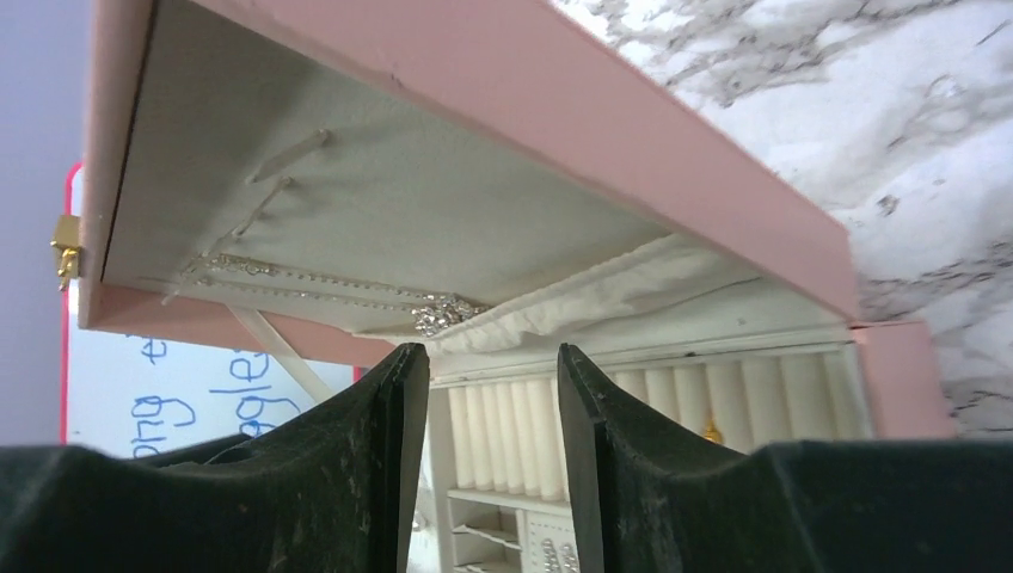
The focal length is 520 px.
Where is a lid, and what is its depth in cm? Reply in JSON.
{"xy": [434, 182], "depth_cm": 11.7}
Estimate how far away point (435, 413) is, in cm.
30.7
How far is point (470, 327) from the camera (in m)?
0.211
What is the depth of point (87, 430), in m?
0.508
